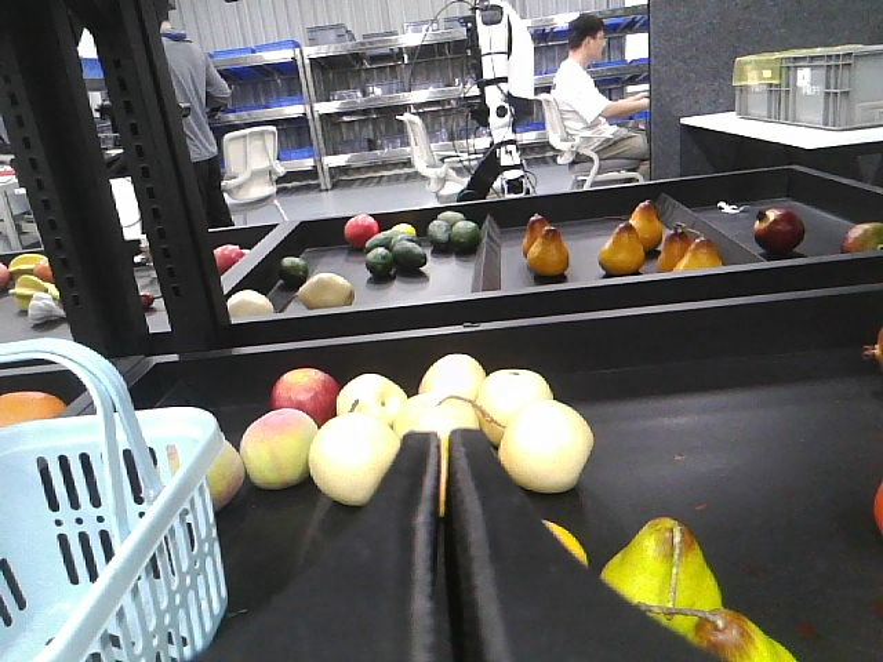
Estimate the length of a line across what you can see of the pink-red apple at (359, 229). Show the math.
Actual size ≈ 7.9 cm
Endpoints: (348, 241), (372, 217)
Apparent size = √((372 − 348)² + (241 − 217)²) = 34 px
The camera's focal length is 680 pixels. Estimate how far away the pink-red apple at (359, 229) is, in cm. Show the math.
Depth = focal length × actual size / apparent size = 680 × 7.9 / 34 = 158.0 cm
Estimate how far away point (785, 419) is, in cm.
68.0
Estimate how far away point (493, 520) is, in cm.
8.6
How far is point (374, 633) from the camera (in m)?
0.06
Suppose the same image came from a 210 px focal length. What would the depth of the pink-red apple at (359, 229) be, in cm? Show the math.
Depth = focal length × actual size / apparent size = 210 × 7.9 / 34 = 48.8 cm
